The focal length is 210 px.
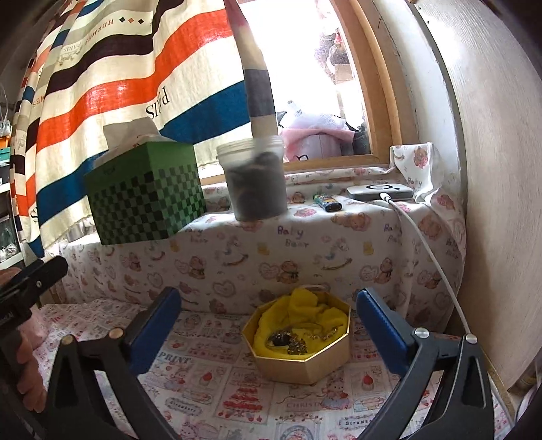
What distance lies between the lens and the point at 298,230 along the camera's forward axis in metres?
0.239

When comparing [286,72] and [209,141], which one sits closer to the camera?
[209,141]

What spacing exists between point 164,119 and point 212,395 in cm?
43.0

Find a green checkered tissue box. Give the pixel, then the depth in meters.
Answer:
[145, 196], 0.236 meters

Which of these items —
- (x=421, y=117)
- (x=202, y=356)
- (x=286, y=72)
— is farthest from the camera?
(x=286, y=72)

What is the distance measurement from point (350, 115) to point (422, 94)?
0.186 metres

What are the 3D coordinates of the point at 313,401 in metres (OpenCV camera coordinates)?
(0.041, 0.161, 0.139)

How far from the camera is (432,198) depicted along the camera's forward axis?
204 mm

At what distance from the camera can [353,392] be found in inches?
5.57

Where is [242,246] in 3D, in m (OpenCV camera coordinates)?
(-0.035, 0.024, 0.264)

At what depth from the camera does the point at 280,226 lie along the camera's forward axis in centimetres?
24.4

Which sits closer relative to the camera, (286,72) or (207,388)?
(207,388)

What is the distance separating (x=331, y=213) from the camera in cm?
24.1

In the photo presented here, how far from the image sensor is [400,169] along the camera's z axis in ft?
0.942

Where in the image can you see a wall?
(500, 202)

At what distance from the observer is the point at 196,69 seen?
22.0 centimetres

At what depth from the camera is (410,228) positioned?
0.674ft

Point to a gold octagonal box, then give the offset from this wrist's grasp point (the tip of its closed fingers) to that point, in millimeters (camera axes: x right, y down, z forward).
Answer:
(304, 366), offset (30, 85, 22)

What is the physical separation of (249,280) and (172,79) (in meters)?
0.342

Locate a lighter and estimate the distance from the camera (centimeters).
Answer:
[327,202], 25.9 centimeters

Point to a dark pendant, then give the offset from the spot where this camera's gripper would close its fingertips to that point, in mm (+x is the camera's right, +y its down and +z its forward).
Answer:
[288,339], offset (20, 92, 84)

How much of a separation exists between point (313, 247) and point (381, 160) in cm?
24.7
